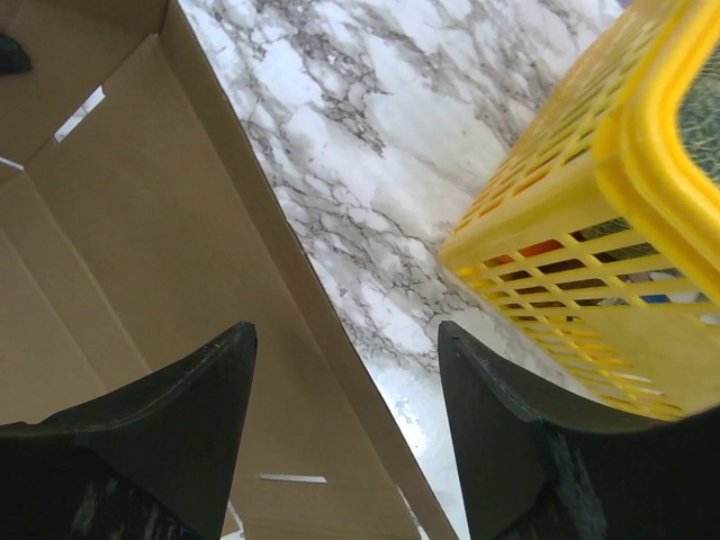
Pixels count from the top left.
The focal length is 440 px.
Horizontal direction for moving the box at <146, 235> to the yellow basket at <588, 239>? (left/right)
Right
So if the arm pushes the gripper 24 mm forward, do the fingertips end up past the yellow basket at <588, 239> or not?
No
